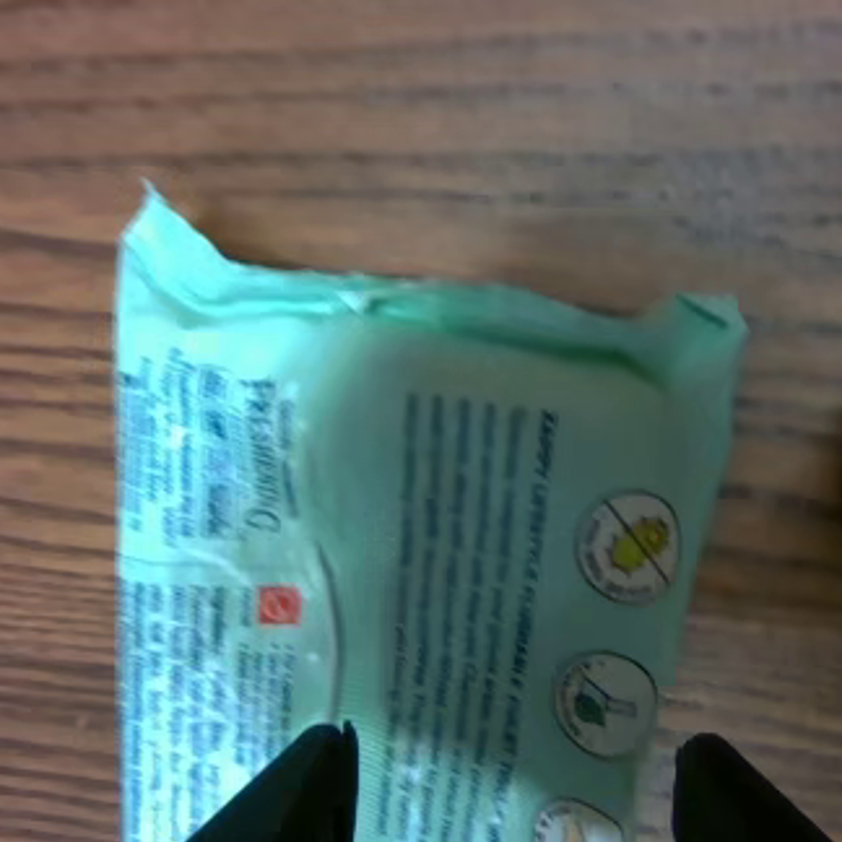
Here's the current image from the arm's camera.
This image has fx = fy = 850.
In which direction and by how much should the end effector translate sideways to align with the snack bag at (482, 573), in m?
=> Left by 0.005 m.
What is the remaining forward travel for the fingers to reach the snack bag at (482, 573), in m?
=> 0.015 m.
